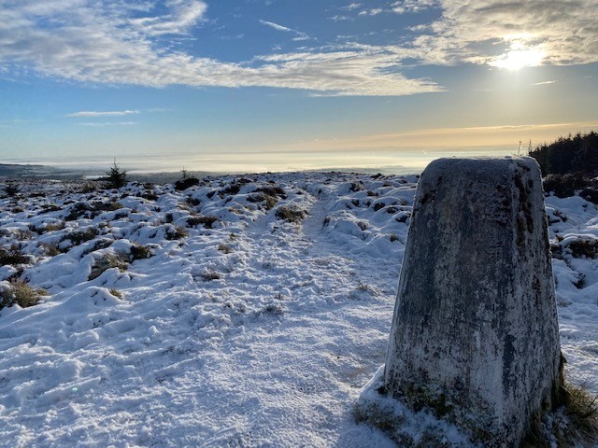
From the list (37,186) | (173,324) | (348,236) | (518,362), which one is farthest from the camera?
(37,186)

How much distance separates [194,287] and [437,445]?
205 inches

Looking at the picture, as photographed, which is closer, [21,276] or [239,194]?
[21,276]

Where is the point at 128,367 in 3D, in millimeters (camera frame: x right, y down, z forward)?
(-2223, 1870, 4523)

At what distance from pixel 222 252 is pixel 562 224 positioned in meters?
10.0

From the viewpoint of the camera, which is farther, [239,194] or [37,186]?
[37,186]

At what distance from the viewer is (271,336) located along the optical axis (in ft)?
17.3

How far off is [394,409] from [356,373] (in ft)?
3.50

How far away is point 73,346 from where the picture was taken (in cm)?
506

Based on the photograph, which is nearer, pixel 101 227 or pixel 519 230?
pixel 519 230

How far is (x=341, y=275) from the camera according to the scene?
7.75m

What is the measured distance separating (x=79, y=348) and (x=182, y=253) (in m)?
4.12

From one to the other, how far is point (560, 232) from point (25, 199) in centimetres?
2789

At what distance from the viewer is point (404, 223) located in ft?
37.1

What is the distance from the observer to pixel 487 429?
2830 mm

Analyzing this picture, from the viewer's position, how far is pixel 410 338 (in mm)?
3230

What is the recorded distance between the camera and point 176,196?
672 inches

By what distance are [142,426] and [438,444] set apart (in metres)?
2.86

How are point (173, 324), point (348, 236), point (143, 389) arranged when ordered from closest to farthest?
point (143, 389) < point (173, 324) < point (348, 236)

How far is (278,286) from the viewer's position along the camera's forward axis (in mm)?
7164

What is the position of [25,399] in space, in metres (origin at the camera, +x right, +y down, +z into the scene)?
(-3.15, 2.02, 4.00)

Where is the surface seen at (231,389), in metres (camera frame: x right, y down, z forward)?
(-0.79, 1.93, 4.03)

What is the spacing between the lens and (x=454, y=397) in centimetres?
300
